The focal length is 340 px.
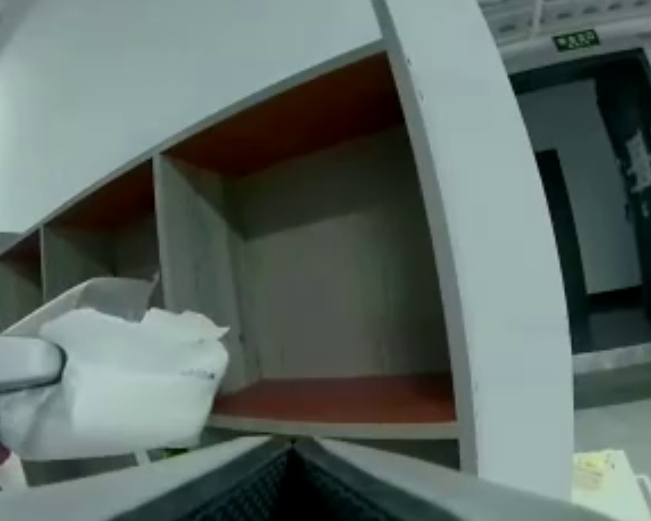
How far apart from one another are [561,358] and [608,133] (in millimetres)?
3771

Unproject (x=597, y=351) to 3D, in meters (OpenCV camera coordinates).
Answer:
(2.152, 0.695, 2.284)

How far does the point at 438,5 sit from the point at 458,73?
0.10 meters

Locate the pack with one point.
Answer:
[112, 381]

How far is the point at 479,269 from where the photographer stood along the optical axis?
1.052 ft

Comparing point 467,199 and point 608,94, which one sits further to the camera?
point 608,94

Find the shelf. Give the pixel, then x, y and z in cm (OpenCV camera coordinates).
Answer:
(328, 242), at (0.4, -2.0, 38.3)

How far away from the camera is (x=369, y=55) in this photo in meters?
0.23

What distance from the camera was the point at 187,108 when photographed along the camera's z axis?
18.73 inches

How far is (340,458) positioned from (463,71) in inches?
14.97

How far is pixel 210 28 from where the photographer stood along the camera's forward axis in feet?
1.54

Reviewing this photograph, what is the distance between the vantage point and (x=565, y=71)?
2.50 metres

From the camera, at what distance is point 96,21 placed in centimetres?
62.9

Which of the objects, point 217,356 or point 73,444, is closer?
point 73,444

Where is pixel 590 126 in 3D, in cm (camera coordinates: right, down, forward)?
(261.1, -133.1, 283.3)

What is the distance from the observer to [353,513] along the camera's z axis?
0.241 ft

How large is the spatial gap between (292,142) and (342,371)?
0.26 meters

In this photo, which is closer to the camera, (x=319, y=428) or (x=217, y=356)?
(x=217, y=356)

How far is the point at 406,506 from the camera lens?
0.214 feet
